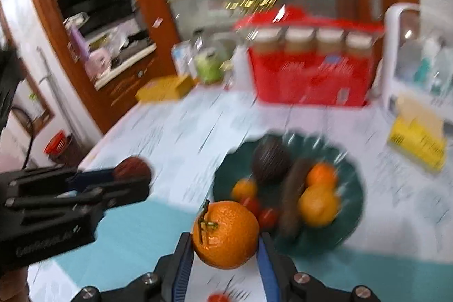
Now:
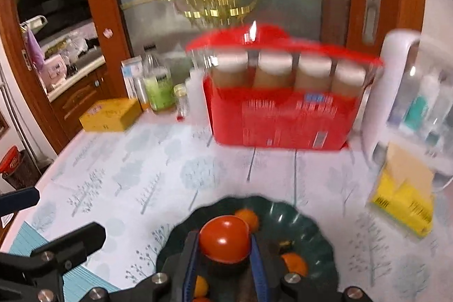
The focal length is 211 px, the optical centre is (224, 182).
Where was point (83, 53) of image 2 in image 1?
[124, 47]
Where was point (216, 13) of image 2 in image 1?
[250, 3]
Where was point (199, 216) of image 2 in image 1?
[249, 145]
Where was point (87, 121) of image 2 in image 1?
[143, 94]
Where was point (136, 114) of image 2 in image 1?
[187, 87]
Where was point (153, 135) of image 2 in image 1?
[205, 99]
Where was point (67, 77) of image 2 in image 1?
[112, 68]
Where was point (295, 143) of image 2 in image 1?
[323, 98]
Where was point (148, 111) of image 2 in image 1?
[198, 85]
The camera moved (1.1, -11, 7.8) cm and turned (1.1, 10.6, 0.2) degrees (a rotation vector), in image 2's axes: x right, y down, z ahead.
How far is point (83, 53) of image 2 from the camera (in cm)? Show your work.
In image 1: (124, 47)
Lens distortion: too large to triangulate
Depth by eye ≈ 109.5 cm
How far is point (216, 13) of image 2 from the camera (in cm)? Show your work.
In image 1: (250, 3)
Lens distortion: too large to triangulate
Depth by eye ≈ 38.4 cm
